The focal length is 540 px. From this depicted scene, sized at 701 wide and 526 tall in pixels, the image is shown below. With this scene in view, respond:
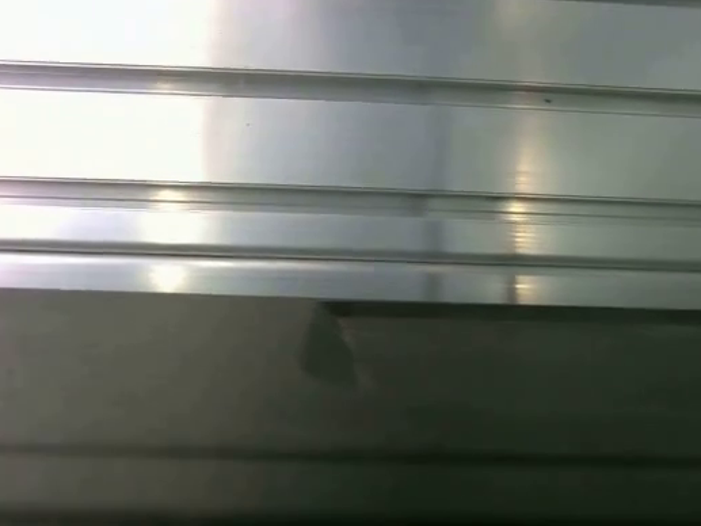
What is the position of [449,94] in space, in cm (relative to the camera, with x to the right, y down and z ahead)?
(3.5, -6.0, 19.5)

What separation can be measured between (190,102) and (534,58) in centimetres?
12.3

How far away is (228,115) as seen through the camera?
190 mm

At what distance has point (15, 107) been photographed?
0.186 m

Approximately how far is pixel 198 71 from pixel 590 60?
13.9cm

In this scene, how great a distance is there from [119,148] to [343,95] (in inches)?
3.18

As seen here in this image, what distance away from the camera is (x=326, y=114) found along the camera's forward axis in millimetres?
192

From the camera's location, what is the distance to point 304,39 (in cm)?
19.1

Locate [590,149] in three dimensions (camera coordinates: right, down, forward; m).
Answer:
(0.087, -0.041, 0.197)

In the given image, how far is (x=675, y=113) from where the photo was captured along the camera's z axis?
0.198 m

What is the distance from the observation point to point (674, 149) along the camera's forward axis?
0.200m

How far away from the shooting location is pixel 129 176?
0.189m

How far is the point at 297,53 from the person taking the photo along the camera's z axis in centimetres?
19.1

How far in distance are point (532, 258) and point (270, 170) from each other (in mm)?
109

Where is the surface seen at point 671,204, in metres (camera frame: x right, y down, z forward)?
(0.123, -0.022, 0.206)

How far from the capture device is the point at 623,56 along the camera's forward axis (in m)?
0.196

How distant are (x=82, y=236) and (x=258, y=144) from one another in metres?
0.077

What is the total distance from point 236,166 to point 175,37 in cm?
4.9
